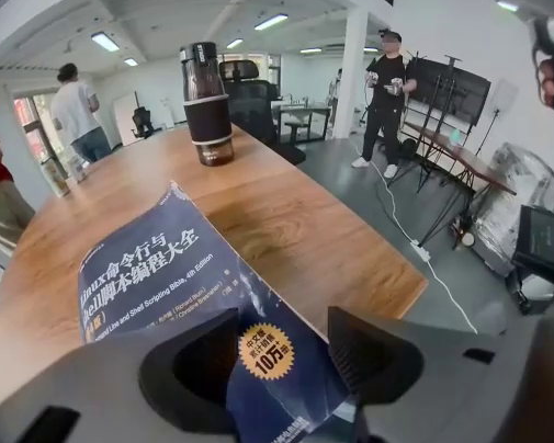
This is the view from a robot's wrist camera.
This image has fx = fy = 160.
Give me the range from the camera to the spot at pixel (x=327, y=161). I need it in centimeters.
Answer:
218.2 centimeters
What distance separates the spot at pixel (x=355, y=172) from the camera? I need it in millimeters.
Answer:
1962 millimeters
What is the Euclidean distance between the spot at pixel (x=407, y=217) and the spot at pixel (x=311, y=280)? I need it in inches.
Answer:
67.0 inches
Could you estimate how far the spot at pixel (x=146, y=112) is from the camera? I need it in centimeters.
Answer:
322.4 centimeters
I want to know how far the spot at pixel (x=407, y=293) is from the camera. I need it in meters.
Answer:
0.147 meters
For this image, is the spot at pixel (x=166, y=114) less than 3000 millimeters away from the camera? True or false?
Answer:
false
